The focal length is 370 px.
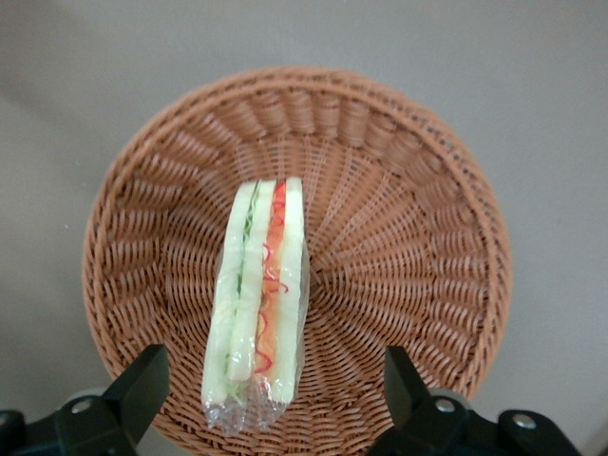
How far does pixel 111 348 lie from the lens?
0.259 metres

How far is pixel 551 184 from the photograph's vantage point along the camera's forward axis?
29.4cm

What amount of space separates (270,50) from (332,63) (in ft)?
0.159

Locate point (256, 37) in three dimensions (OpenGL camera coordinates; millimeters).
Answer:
(-39, 150, -282)

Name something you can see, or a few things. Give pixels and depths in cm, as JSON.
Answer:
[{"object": "sandwich", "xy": [258, 295], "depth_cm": 20.4}, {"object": "basket", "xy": [417, 190], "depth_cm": 27.7}]

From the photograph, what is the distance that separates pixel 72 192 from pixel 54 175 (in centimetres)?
2.0

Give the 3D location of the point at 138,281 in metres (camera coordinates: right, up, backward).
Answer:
(-0.129, -0.037, -0.281)

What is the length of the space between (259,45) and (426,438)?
28.3cm

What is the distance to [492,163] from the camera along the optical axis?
29.2 centimetres

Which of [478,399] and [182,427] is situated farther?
[478,399]

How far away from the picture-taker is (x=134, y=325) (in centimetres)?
27.6

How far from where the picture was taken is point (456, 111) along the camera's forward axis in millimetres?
287

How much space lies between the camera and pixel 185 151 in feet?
0.850

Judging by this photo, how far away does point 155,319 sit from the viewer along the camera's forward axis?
0.291m

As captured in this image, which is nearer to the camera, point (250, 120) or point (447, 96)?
point (250, 120)

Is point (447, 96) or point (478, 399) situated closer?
point (447, 96)

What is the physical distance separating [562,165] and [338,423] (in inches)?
10.71

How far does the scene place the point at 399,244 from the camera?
284mm
